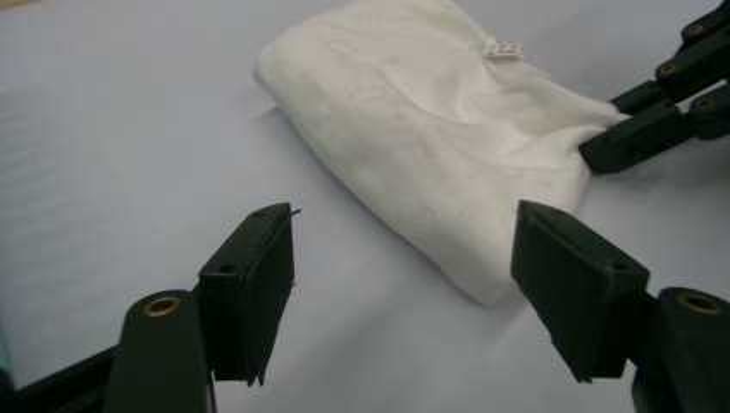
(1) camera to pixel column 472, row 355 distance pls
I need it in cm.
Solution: The depth is 14.1 cm.
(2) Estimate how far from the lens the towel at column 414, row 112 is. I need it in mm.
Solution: Close to 166 mm.
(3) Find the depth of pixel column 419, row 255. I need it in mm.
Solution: Looks like 166 mm.
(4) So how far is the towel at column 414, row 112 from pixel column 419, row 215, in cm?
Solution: Looks like 4.7 cm.
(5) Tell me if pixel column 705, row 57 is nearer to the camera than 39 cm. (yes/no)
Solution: yes
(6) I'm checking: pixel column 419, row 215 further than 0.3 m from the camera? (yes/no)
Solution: no
